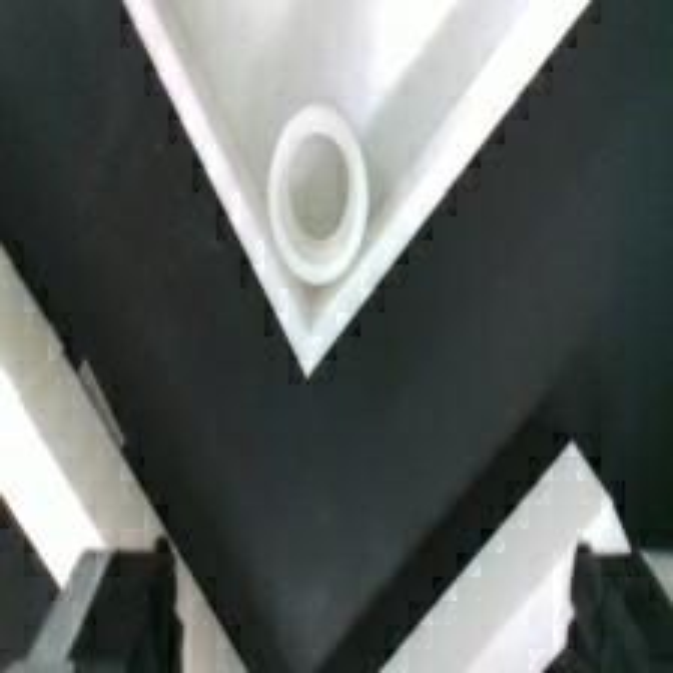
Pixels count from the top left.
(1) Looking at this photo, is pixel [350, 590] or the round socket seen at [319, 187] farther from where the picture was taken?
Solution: Pixel [350, 590], by depth.
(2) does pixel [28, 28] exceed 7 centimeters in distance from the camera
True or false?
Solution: true
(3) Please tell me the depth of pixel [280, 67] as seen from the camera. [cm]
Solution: Approximately 17.4 centimeters.
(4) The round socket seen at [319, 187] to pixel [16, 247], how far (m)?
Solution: 0.117 meters
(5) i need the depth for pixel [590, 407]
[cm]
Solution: Approximately 20.4 centimeters.
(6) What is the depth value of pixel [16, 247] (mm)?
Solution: The depth is 182 millimeters.
